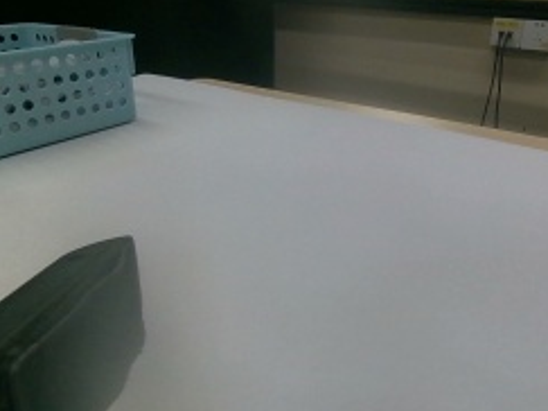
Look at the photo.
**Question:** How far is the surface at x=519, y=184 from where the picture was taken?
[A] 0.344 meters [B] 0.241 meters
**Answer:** A

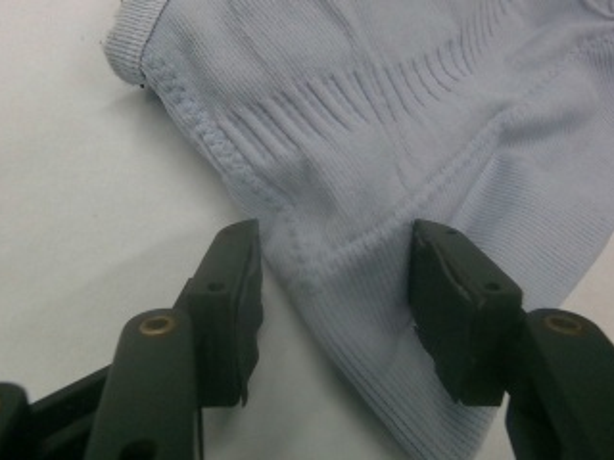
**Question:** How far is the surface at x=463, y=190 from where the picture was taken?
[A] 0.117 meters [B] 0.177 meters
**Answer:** A

